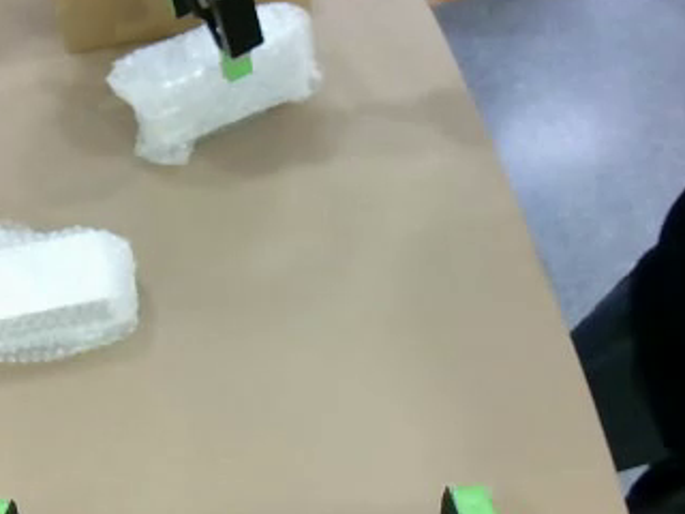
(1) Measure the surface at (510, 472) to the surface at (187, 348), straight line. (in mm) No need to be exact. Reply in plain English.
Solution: The 3D distance between the surface at (510, 472) and the surface at (187, 348) comes to 243 millimeters.
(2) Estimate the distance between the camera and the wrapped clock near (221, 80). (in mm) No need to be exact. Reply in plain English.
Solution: The wrapped clock near (221, 80) sits 604 millimeters from the camera.
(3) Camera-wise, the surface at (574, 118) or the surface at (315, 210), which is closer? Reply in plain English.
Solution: Between the surface at (315, 210) and the surface at (574, 118), the nearer to the camera turns out to be the surface at (315, 210).
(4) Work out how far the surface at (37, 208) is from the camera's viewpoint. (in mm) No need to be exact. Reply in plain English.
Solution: From where the picture was taken, the surface at (37, 208) is about 601 millimeters away.
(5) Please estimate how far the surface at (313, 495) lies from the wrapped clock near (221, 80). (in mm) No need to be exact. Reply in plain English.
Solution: The segment joining the surface at (313, 495) and the wrapped clock near (221, 80) has a length of 325 millimeters.
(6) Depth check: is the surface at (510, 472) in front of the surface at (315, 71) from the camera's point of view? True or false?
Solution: True
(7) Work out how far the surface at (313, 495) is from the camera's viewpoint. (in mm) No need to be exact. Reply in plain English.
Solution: The surface at (313, 495) is at a depth of 495 millimeters.
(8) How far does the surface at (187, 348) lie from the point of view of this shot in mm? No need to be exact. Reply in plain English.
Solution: The distance between the lens and the surface at (187, 348) is 546 millimeters.
